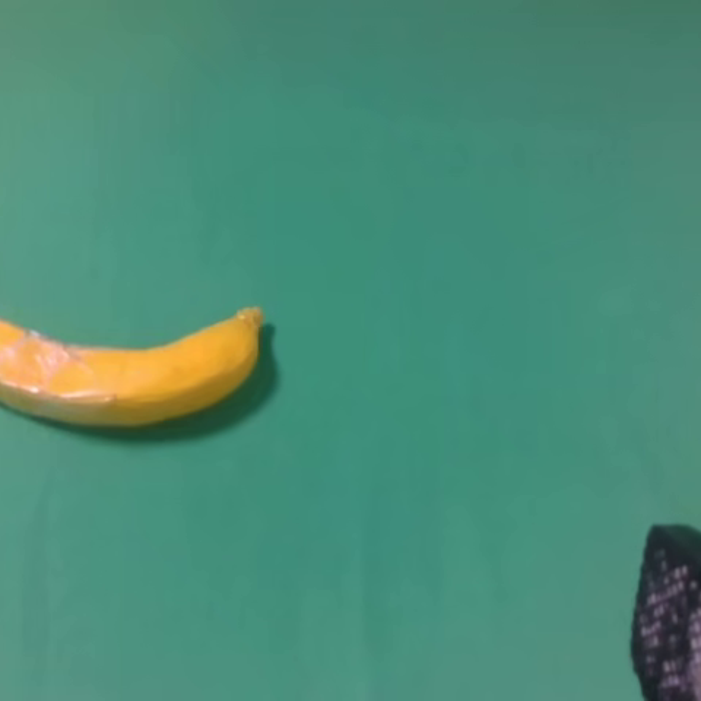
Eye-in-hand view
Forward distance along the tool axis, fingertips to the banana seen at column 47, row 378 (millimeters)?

approx. 264 millimeters

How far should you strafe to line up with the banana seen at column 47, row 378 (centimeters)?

left by 8.9 centimeters

